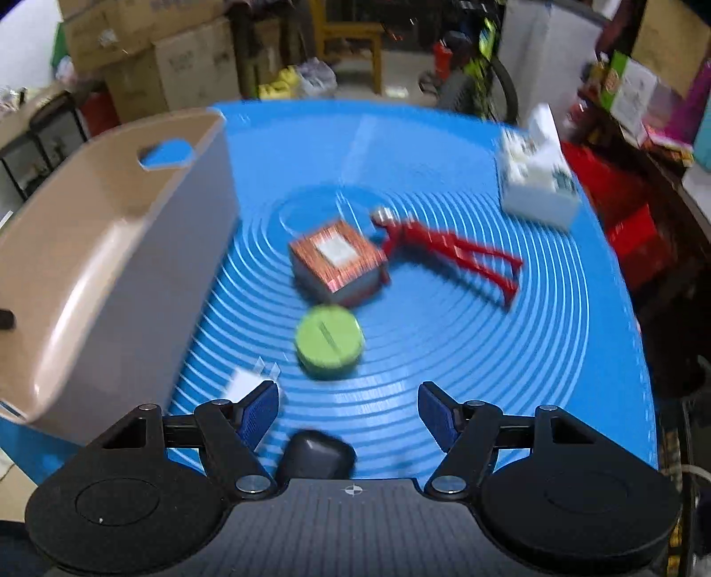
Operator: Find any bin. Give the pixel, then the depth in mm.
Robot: (111, 249), 303 mm
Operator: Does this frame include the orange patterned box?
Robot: yes
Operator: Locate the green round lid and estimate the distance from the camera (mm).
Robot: (329, 340), 224 mm
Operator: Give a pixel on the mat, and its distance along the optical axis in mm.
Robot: (511, 355), 235 mm
